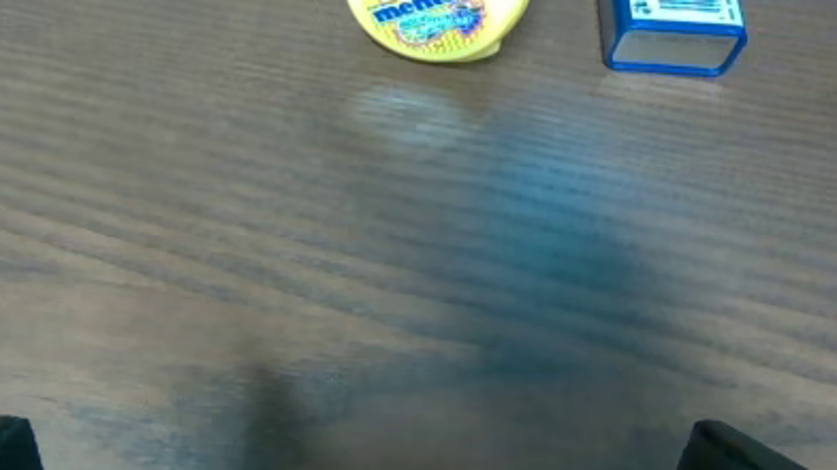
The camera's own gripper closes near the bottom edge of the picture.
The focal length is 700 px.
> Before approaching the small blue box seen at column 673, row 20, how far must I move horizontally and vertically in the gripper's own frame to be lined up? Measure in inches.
3.9 to the right, then 1.3 up
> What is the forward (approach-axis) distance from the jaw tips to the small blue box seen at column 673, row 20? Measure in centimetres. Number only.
14.4
